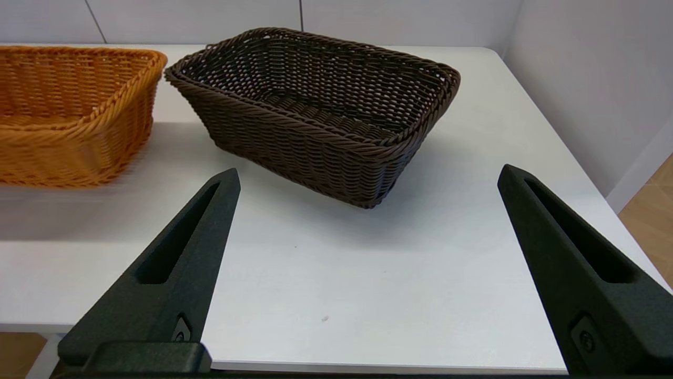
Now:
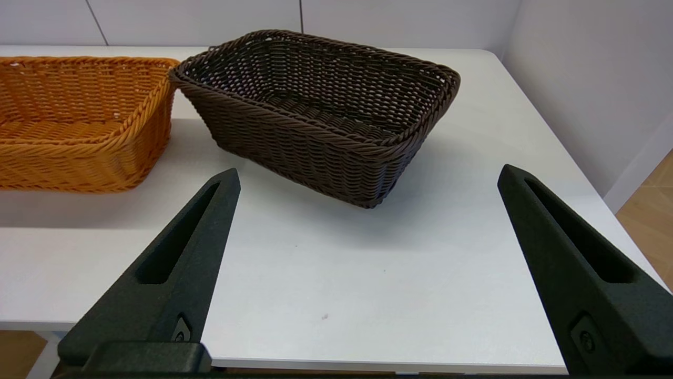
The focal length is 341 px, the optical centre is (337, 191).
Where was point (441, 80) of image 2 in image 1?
[441, 78]
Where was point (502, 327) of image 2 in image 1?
[503, 329]
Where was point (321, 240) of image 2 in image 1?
[320, 241]
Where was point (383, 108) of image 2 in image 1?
[382, 106]
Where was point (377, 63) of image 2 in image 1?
[376, 62]
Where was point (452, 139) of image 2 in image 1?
[453, 137]
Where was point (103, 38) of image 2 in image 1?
[102, 37]
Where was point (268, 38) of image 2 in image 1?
[266, 36]
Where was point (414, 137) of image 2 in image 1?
[414, 136]
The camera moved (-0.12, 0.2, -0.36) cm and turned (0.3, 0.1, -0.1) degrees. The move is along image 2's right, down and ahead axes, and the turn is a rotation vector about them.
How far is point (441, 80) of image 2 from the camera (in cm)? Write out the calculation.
Match in image 1: (441, 78)
Lens distortion: small
Corrected for the turn = (441, 78) rotated by (-0.3, -0.1, 0.1) degrees = (440, 80)
Shift in x = 440 - 441 = -1 px, too small to triangulate
Depth: about 38.2 cm
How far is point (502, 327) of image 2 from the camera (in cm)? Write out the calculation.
Match in image 1: (503, 329)
Lens distortion: small
Corrected for the turn = (503, 329) rotated by (-0.3, -0.1, 0.1) degrees = (502, 331)
Shift in y = 331 - 327 = 4 px, too small to triangulate
Depth: about 25.5 cm
